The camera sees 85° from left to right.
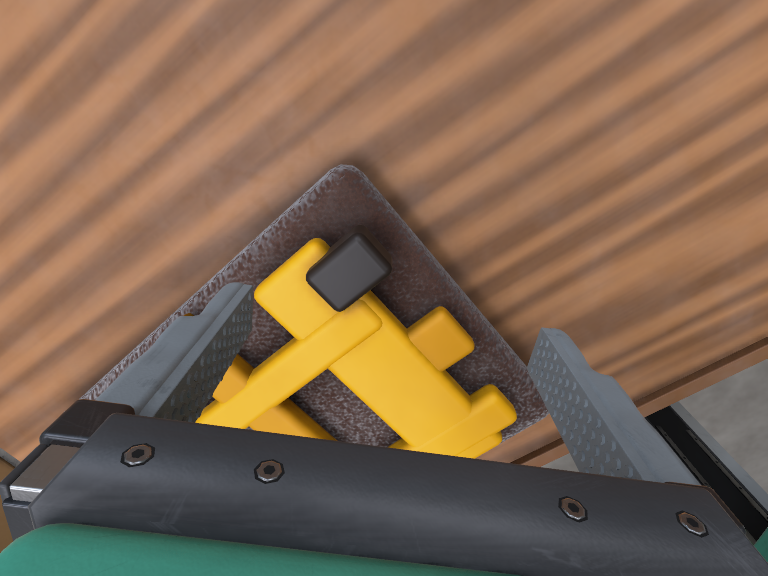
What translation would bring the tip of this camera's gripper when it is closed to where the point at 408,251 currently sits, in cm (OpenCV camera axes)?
(2.0, -5.2, 24.6)

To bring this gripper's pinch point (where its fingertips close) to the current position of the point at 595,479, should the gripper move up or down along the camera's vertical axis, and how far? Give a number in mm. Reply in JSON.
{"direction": "down", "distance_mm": 19}

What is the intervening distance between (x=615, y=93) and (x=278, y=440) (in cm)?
44.5

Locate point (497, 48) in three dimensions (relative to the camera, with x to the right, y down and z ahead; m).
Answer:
(0.102, -0.215, 0.376)

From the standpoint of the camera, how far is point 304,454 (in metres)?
0.07

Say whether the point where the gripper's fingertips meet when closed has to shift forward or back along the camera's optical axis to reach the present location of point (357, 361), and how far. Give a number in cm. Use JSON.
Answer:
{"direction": "forward", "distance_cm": 26.3}

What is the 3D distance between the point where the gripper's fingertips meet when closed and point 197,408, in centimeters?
7.6

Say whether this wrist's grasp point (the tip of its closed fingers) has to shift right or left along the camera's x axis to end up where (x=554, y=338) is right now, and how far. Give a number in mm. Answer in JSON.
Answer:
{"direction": "right", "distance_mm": 59}

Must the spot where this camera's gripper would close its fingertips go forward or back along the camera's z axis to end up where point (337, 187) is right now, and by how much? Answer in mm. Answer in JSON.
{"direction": "forward", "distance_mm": 221}

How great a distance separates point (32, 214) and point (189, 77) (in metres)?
0.23

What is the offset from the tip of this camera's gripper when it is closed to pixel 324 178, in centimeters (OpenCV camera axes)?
(-6.1, -11.9, 23.0)

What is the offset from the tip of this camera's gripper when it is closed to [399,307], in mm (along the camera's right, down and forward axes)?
(12, 4, 268)

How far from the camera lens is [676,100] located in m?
0.39

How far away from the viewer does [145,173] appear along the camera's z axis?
425 millimetres

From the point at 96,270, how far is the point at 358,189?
319mm

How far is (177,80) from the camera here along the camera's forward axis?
0.39 metres

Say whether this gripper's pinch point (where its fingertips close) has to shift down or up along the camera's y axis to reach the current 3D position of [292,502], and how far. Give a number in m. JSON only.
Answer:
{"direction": "down", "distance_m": 0.016}

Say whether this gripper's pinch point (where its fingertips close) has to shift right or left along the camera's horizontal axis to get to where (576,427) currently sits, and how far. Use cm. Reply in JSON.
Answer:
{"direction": "right", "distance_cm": 5.4}

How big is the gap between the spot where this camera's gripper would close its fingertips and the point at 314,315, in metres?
0.25

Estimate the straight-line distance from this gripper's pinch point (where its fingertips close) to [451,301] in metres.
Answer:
0.28
